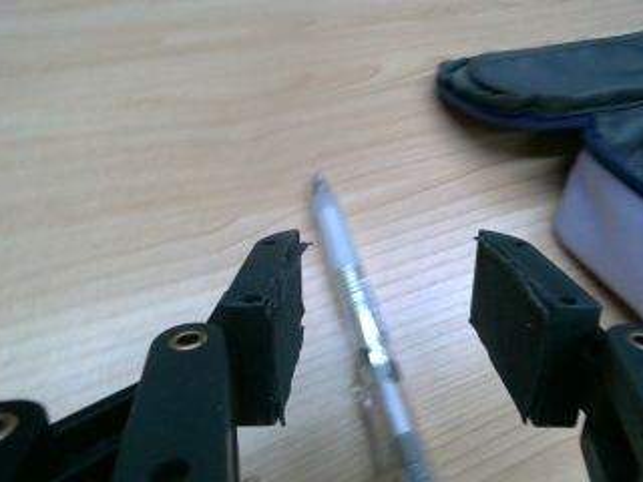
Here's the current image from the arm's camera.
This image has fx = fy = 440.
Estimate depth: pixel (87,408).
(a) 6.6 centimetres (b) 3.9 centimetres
a
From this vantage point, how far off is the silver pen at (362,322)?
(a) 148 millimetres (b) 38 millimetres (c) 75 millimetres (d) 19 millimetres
a
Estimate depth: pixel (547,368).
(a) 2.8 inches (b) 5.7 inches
a
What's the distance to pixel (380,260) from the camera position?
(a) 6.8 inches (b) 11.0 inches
a
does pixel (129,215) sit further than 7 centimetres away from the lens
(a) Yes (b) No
a
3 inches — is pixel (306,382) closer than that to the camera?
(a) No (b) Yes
a
